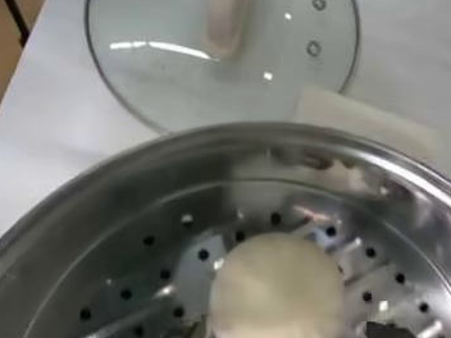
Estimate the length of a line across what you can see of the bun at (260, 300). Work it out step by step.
Physical size ≈ 7.0 cm
Edge pixels: (210, 298), (345, 304)
Apparent size = sqrt((345 - 210)^2 + (304 - 298)^2) = 135 px
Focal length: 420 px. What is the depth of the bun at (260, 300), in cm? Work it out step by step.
Distance from the camera = focal length * physical size / apparent size = 420 * 7.0 / 135 = 21.8 cm
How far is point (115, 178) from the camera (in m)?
0.180
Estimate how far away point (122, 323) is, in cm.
23.7
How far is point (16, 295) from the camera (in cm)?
19.9
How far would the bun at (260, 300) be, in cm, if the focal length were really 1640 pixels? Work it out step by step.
Distance from the camera = focal length * physical size / apparent size = 1640 * 7.0 / 135 = 85.0 cm
